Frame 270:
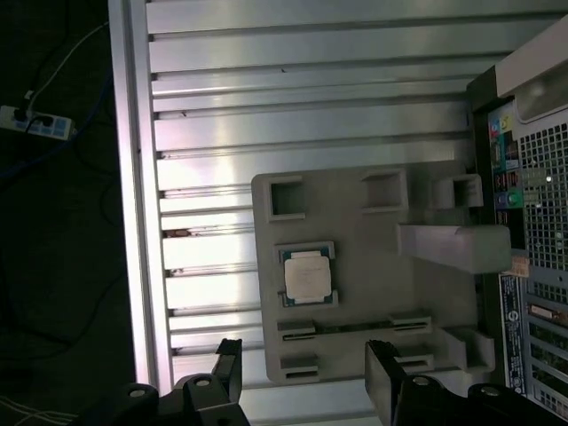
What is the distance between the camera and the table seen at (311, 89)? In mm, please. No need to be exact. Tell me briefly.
About 355 millimeters.
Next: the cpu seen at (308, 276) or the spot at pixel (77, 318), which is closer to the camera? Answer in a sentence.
The cpu seen at (308, 276) is the nearer one.
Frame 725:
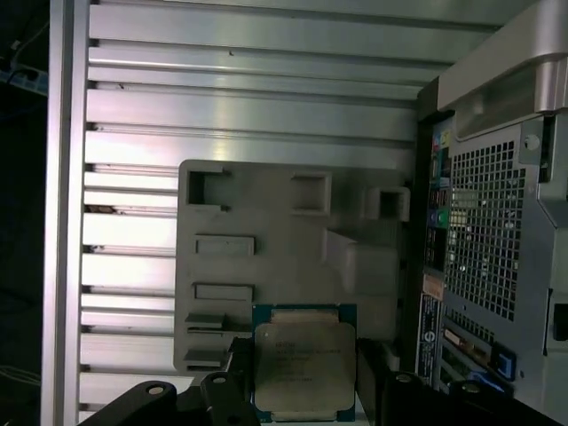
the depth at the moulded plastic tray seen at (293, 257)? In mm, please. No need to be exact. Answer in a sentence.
Its depth is about 339 millimeters.
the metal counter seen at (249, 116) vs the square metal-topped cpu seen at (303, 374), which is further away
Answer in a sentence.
It would be the metal counter.
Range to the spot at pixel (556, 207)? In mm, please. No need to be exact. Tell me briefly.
Maybe 189 millimeters.
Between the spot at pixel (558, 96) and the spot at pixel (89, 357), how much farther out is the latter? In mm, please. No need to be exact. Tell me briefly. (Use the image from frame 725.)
Just about 163 millimeters.
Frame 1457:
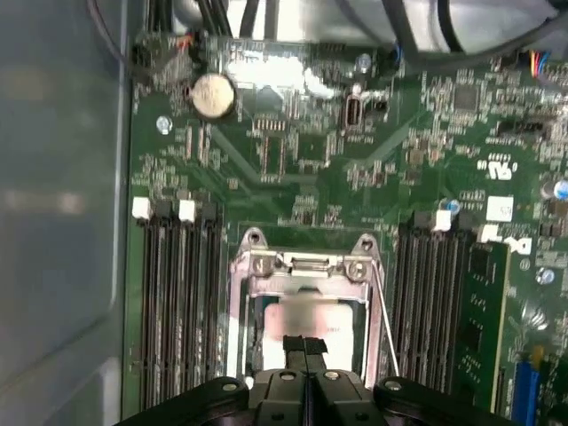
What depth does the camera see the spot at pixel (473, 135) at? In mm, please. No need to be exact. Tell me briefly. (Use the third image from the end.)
Looks like 344 millimeters.
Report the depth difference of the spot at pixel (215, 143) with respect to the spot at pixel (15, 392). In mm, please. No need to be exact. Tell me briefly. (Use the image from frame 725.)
Something like -812 millimeters.
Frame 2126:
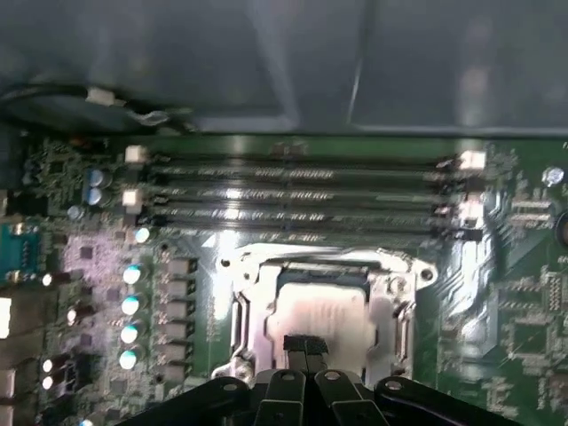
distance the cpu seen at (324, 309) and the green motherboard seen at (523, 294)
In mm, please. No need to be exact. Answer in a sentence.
I'd say 90 millimeters.
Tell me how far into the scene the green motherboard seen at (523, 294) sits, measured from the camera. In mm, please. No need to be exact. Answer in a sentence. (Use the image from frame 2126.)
It's about 157 millimeters away.
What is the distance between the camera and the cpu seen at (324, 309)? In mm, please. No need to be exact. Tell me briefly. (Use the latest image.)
Looks like 159 millimeters.
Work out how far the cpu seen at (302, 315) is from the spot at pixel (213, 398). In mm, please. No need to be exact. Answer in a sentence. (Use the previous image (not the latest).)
They're about 77 millimeters apart.
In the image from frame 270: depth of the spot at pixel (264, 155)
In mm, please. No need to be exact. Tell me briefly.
About 352 millimeters.
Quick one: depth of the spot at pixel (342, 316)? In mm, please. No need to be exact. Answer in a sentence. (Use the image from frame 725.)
It's about 152 millimeters away.
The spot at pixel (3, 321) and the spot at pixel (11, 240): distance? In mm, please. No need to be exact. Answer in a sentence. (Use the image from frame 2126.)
My estimate is 44 millimeters.
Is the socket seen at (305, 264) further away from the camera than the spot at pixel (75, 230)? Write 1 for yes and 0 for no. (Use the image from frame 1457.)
1
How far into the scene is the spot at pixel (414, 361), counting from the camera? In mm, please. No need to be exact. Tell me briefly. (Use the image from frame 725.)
Depth: 338 millimeters.
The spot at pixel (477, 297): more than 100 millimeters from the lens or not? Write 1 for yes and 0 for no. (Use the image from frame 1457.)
1
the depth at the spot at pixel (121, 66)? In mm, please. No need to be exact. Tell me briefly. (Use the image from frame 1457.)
Estimated at 163 millimeters.
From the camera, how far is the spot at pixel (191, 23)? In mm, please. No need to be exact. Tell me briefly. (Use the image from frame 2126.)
85 millimeters.
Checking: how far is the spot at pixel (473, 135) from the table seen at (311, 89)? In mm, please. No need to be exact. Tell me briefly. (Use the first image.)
Around 168 millimeters, point to point.
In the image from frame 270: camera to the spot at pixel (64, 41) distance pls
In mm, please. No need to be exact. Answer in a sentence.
It's about 1147 millimeters away.
